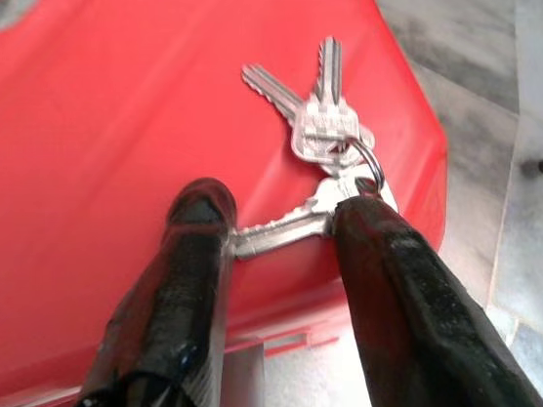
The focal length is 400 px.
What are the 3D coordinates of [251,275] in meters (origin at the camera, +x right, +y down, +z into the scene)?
(-0.005, 0.019, 0.103)

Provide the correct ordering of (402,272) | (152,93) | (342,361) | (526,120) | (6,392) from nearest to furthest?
(402,272), (6,392), (152,93), (342,361), (526,120)

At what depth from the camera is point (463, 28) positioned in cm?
69.1

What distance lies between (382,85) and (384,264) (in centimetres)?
7.7

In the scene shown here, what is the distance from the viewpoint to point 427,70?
659mm

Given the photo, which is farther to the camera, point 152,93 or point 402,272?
point 152,93

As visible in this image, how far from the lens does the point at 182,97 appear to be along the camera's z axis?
0.122m

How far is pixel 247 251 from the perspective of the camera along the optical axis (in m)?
0.103

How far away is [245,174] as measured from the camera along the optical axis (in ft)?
0.367

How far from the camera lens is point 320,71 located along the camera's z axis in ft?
0.400

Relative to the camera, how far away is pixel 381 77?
0.125m

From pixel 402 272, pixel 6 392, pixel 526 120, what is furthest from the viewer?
pixel 526 120

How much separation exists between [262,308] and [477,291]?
0.532 m

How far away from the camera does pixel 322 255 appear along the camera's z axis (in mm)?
104

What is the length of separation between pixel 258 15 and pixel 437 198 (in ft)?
0.274

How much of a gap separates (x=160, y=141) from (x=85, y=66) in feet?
0.127

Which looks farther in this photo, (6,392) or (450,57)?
(450,57)

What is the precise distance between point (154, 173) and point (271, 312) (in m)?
0.051

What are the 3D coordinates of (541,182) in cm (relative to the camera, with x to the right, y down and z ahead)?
(40.5, -3.3, 60.3)

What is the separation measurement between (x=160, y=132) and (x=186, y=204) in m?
0.040

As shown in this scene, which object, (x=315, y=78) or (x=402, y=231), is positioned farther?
(x=315, y=78)

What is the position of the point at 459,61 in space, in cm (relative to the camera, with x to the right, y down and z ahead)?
(31.7, -24.0, 66.8)

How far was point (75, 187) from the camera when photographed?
0.369ft
